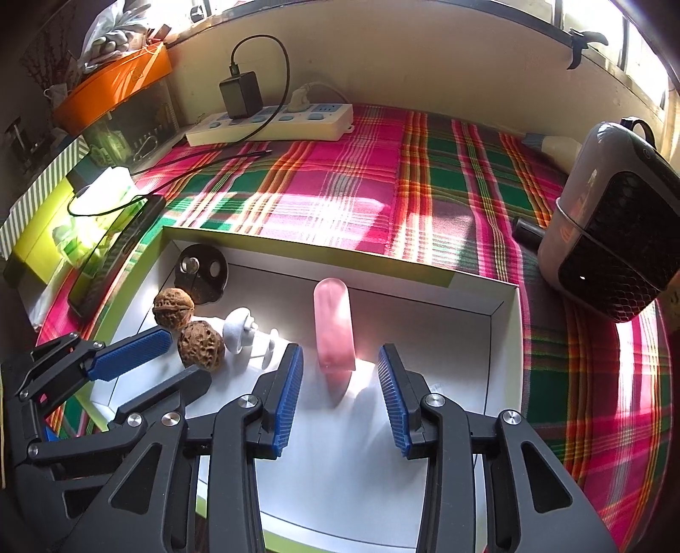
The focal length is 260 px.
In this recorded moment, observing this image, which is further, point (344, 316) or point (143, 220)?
point (143, 220)

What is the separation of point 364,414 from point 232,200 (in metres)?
0.213

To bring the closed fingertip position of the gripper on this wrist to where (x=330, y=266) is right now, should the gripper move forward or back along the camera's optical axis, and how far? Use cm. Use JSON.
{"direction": "forward", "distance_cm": 2.0}

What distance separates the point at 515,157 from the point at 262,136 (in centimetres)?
33.3

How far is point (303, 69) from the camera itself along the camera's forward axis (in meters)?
0.306

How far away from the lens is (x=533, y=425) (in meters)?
0.105

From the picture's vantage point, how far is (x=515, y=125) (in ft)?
0.909

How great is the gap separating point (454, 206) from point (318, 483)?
219mm

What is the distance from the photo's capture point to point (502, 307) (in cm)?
12.7

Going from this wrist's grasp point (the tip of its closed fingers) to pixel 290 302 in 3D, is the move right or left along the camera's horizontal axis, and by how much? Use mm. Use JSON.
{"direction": "left", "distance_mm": 31}

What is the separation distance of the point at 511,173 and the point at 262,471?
13.81 inches

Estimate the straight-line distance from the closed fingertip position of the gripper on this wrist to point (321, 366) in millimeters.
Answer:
12

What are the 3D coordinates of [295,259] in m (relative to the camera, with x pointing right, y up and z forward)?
(-0.025, 0.015, 0.152)

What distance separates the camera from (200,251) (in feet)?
0.519

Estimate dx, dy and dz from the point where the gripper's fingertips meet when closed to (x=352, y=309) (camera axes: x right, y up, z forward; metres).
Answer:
(0.007, 0.022, 0.024)

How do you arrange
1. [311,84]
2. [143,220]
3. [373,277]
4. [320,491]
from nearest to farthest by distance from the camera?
[320,491]
[373,277]
[143,220]
[311,84]

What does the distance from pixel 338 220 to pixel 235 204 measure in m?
0.100

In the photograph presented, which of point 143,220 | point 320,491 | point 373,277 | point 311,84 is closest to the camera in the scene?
point 320,491

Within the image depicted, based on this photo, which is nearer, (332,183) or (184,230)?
(184,230)

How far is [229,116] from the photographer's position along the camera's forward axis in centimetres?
29.8

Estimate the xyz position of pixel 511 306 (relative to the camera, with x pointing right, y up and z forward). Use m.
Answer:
(0.092, -0.011, 0.117)

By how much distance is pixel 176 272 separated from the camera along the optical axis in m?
0.161

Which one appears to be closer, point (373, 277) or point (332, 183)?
point (373, 277)

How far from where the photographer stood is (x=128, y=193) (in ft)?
0.764

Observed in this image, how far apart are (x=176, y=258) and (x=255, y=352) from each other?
0.112 meters

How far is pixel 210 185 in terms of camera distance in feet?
0.816

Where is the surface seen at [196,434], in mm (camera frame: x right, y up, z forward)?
(-45, -47, 64)
